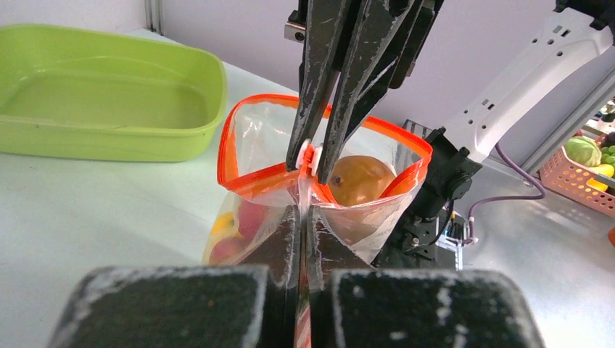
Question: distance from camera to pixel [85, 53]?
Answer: 57cm

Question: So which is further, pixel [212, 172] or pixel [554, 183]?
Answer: Pixel [554, 183]

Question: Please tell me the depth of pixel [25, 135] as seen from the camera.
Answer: 39cm

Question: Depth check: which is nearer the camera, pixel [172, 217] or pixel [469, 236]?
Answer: Pixel [172, 217]

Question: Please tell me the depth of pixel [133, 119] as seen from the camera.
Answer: 53cm

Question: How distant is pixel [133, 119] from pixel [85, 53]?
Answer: 17cm

